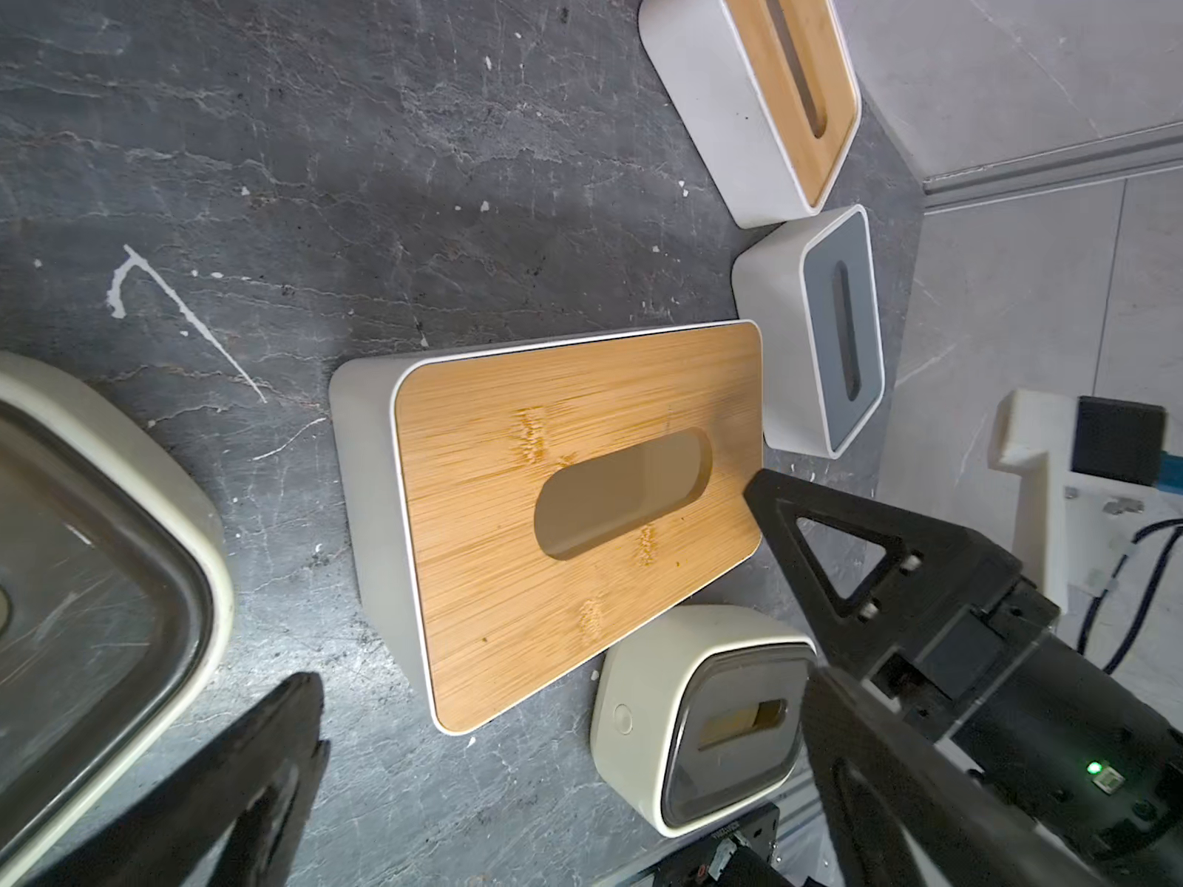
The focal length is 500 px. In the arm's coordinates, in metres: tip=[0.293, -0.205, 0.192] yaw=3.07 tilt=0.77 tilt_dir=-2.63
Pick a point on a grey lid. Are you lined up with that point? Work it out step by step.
Grey lid: pixel (38, 605)
Going straight down, the gripper lands at: (399, 572)
Error right in the picture ≈ -0.085 m
Error up in the picture ≈ 0.004 m
Picture right, in the arm's axes = (cos(yaw), sin(yaw)) = (cos(3.07), sin(3.07)) = (-0.997, 0.072)
Picture up, in the arm's axes = (-sin(yaw), cos(yaw)) = (-0.072, -0.997)
Move = error right × picture right + error up × picture up = -0.085 × (-0.997, 0.072) + 0.004 × (-0.072, -0.997) = (0.084, -0.010) m
Target = tip + move = (0.293, -0.205) + (0.084, -0.010) = (0.377, -0.215) m
Length of the move = √(0.084² + (-0.010)²) = 0.085 m
Lined up (within 0.02 m)? 0.085 ≥ 0.02, so no
